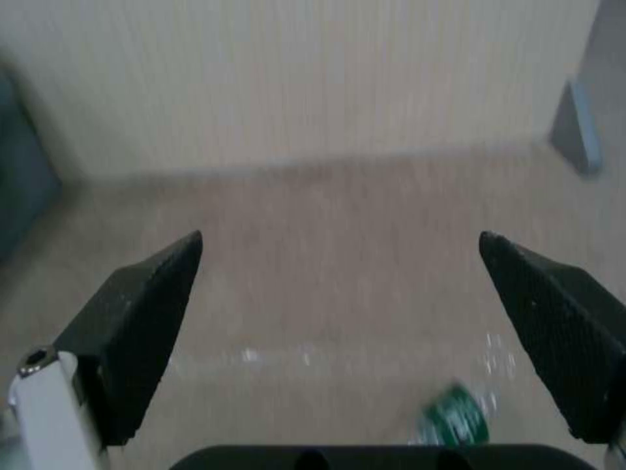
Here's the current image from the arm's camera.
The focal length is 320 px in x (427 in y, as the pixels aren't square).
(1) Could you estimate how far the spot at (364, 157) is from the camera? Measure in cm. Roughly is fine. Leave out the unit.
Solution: 65
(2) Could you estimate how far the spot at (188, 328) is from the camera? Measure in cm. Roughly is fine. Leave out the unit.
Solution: 45
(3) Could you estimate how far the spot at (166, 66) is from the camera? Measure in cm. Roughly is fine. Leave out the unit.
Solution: 65
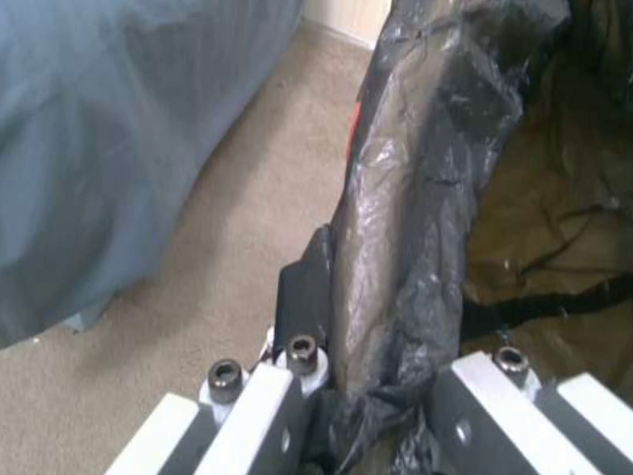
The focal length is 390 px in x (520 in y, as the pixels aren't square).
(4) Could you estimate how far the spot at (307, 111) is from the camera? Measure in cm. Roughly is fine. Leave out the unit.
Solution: 75
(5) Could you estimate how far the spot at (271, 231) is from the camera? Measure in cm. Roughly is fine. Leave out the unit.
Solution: 57
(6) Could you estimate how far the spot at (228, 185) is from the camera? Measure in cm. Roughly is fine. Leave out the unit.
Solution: 60
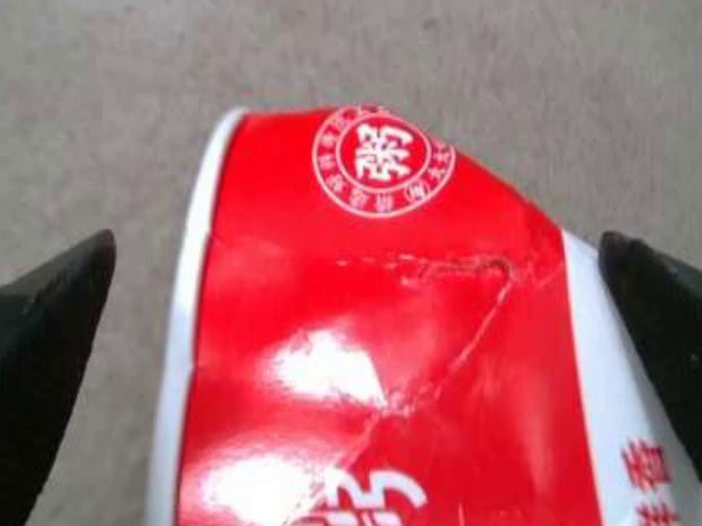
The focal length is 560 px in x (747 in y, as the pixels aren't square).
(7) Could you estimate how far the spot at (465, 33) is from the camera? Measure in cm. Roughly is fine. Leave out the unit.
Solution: 26
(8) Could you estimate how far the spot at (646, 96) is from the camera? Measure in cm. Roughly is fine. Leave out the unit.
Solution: 27
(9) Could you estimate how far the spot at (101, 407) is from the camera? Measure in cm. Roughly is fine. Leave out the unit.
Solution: 16
